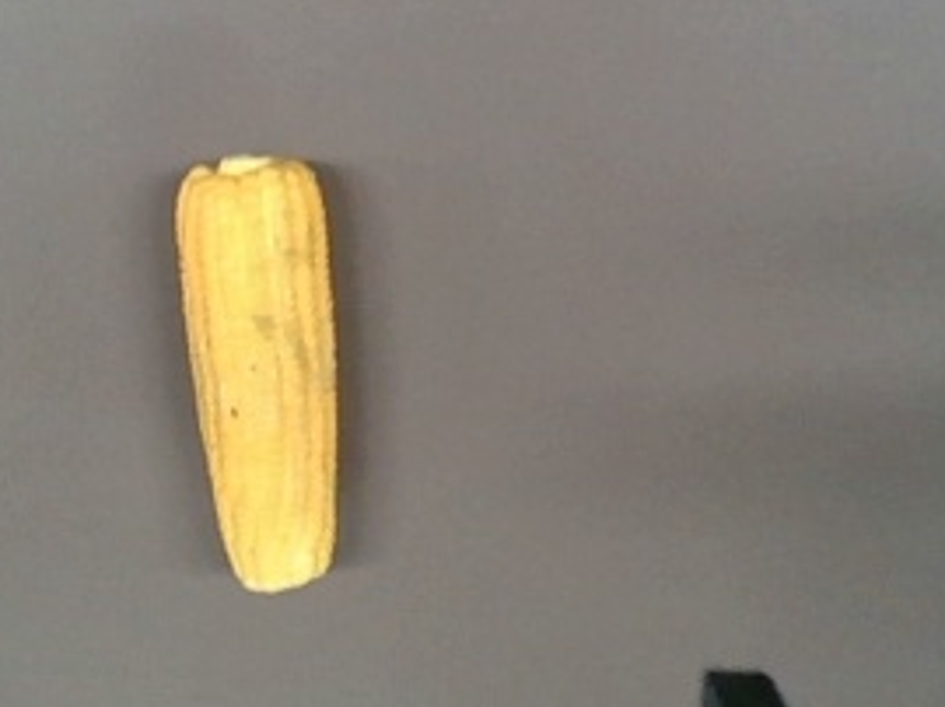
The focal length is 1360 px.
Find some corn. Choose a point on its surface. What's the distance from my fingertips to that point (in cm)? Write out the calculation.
Where the fingertips would meet: pixel (315, 701), depth ≈ 16.4 cm
Corn: pixel (250, 211), depth ≈ 45.0 cm
Forward = object depth - fingertip depth = 45.0 - 16.4 = 28.6 cm
Right of the fingertips ≈ -4.0 cm
Down from the fingertips ≈ -5.9 cm
Straight-line distance = √(forward² + right² + down²) = √(28.6² + (-4.0)² + (-5.9)²) = 29.5 cm
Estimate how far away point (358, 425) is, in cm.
50.8
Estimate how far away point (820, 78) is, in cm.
48.0
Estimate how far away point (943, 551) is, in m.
0.512
